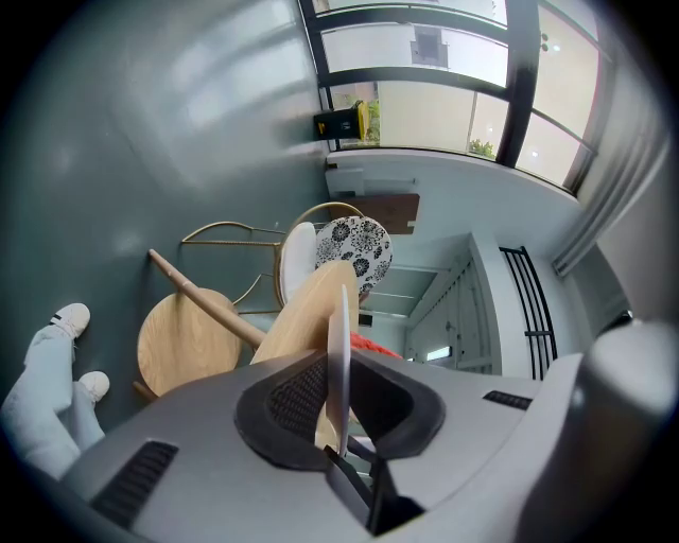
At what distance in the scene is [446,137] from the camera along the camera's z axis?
143.2 centimetres

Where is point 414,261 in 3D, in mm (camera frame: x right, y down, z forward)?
(1522, -180, 2949)

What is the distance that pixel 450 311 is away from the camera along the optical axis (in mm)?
2862

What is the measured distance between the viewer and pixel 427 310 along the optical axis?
4.242 meters

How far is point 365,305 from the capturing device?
516.5cm

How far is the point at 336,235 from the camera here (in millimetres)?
681

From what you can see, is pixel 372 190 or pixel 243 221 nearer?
pixel 243 221

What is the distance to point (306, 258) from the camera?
2.043ft

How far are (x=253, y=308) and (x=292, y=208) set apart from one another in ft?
2.723

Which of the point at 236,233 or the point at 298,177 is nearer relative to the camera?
the point at 236,233

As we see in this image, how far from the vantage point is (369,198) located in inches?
76.06

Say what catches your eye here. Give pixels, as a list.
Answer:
- plate (337, 340)
- slice (375, 345)

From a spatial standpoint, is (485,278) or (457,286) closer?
(485,278)

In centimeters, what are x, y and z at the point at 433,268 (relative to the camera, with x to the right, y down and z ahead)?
(197.1, -3.6, 297.2)

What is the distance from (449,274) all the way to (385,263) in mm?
3015

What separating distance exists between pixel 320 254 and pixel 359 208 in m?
1.562

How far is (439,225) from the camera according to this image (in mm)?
2167

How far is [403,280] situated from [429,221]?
1.732 meters
